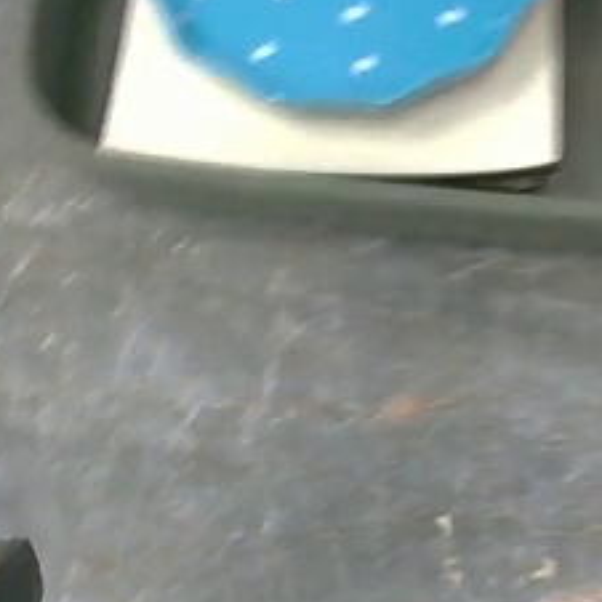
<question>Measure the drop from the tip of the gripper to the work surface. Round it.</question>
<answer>30 centimetres</answer>
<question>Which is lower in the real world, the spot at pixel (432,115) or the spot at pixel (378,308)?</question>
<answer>the spot at pixel (378,308)</answer>
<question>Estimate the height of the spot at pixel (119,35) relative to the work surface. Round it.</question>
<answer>2 centimetres</answer>
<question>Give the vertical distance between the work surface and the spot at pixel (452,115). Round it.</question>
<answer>4 centimetres</answer>
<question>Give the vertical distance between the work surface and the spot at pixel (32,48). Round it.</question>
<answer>6 centimetres</answer>
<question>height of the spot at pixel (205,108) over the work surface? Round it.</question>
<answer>4 centimetres</answer>
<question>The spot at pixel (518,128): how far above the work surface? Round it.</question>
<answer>4 centimetres</answer>
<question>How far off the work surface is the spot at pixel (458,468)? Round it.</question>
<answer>0 centimetres</answer>
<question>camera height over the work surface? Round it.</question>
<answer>45 centimetres</answer>
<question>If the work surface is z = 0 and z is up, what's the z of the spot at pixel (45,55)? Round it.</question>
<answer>5 centimetres</answer>
